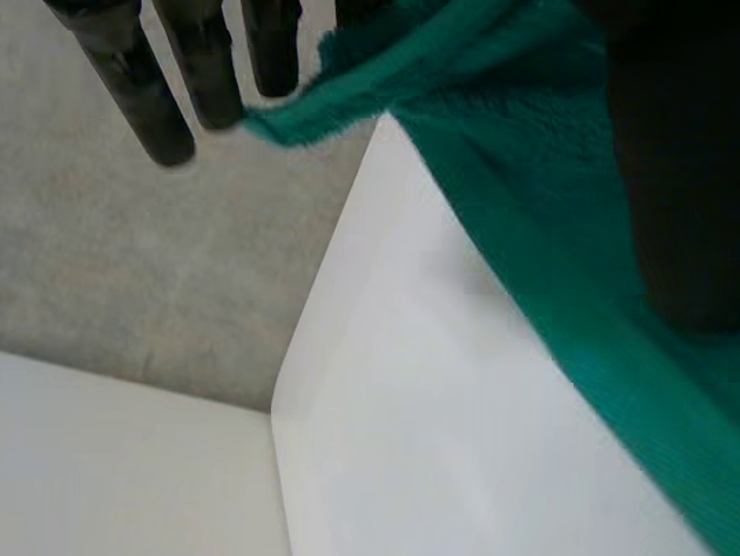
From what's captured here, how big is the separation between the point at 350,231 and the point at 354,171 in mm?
85

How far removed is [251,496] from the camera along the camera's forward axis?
45.7 cm

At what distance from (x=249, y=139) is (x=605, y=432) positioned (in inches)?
17.82

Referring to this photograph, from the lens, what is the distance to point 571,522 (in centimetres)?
17.1

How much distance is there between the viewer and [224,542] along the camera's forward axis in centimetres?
39.6

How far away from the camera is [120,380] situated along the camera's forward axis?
1.820ft

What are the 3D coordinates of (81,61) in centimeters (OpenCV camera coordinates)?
(-25.5, -19.2, 47.6)

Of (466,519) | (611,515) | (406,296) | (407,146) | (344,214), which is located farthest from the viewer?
(344,214)

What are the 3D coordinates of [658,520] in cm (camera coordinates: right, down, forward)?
(7.8, 6.6, 14.4)

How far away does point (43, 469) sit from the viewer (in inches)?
15.86

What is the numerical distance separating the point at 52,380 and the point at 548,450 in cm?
48.7

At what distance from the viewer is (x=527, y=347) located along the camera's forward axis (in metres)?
0.218

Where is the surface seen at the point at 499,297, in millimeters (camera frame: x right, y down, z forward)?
(59, 9, 247)

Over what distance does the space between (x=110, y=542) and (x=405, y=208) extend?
1.007 feet

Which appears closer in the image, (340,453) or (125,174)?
(340,453)

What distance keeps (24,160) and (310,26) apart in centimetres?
29.0

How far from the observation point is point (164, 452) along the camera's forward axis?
47.3 centimetres

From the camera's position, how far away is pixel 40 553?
13.27 inches

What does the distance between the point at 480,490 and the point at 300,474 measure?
255 mm

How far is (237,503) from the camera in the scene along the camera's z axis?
1.454ft

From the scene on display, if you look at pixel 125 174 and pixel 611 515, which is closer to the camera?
pixel 611 515

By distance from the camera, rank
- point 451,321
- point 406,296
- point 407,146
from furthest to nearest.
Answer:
point 407,146
point 406,296
point 451,321

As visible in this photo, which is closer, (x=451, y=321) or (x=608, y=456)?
(x=608, y=456)
